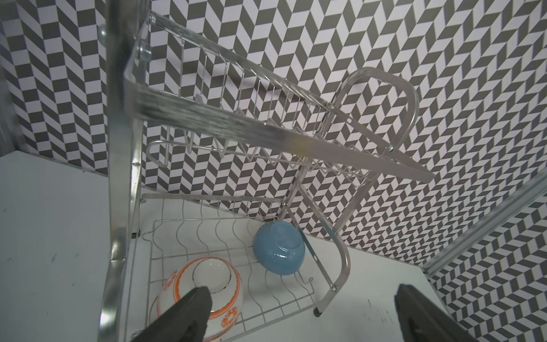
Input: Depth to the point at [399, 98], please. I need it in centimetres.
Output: approximately 39.5 centimeters
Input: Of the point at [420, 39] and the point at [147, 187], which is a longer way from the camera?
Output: the point at [147, 187]
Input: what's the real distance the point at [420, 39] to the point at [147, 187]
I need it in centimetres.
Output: approximately 63.2 centimeters
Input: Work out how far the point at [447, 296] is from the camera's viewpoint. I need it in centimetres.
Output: approximately 65.9 centimeters
